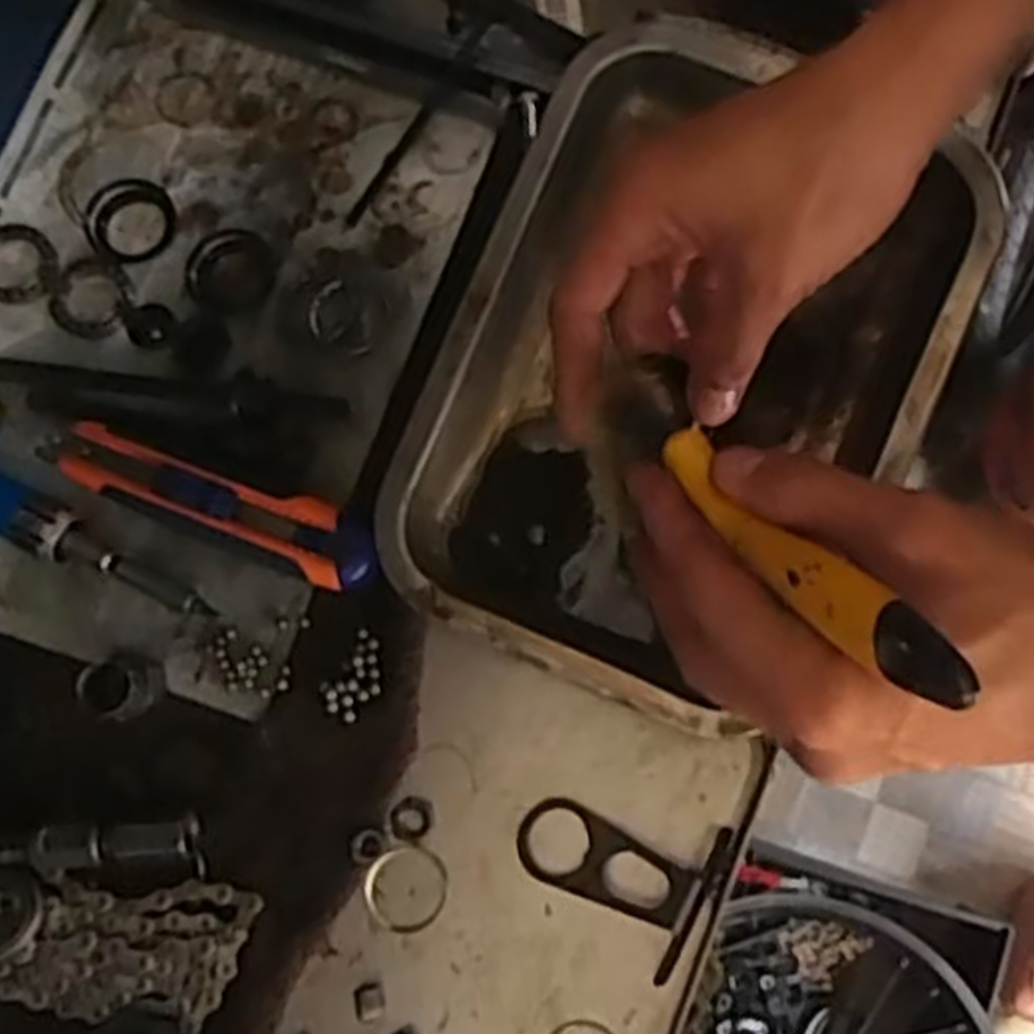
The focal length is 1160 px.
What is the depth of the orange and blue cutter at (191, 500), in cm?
49.0
